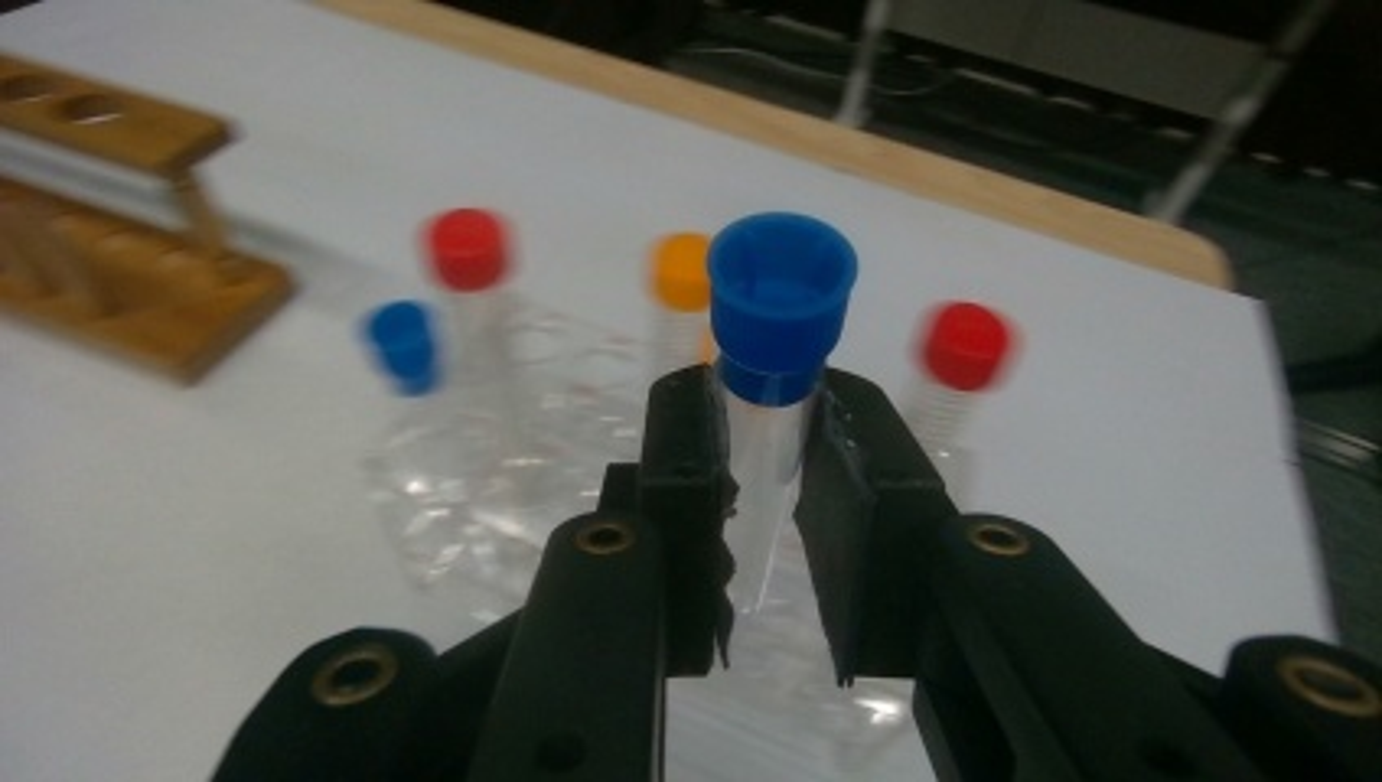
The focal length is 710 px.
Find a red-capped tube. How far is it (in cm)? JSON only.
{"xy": [467, 249], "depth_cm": 16.4}
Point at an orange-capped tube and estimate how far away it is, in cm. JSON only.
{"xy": [679, 268], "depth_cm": 17.6}
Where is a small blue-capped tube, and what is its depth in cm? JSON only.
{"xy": [402, 347], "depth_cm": 15.6}
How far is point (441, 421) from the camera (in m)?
0.198
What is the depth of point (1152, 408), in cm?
33.0
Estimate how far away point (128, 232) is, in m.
0.319
